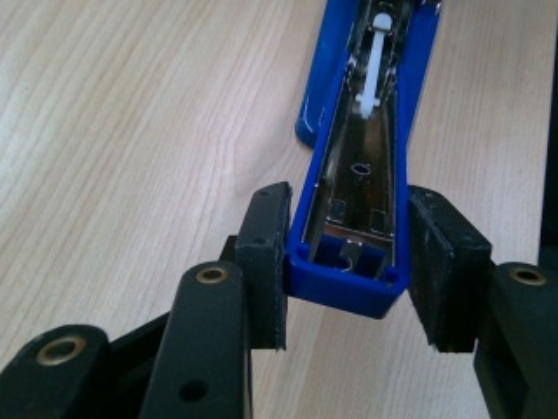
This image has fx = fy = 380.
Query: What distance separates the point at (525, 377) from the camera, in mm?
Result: About 55 millimeters
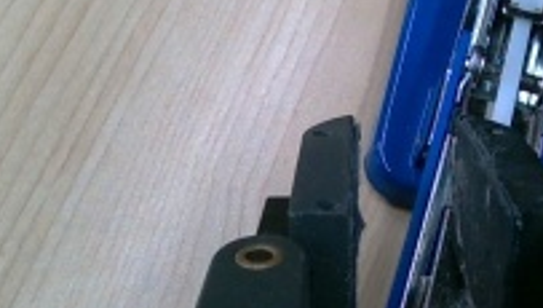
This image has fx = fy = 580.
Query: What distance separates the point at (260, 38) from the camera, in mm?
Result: About 160 millimeters
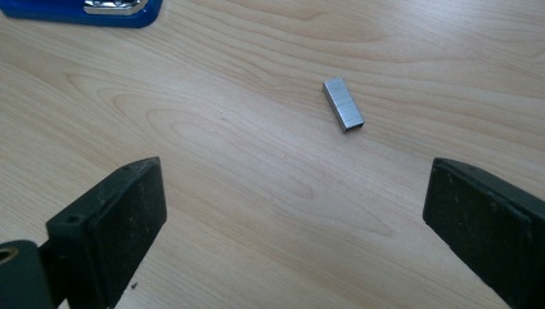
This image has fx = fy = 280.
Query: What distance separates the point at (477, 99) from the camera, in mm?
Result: About 180 millimeters
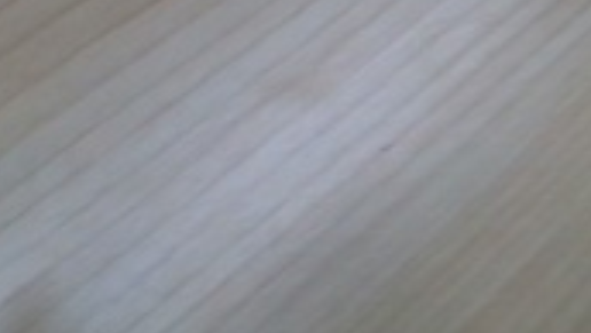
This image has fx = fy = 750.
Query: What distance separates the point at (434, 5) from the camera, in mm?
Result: About 149 millimeters
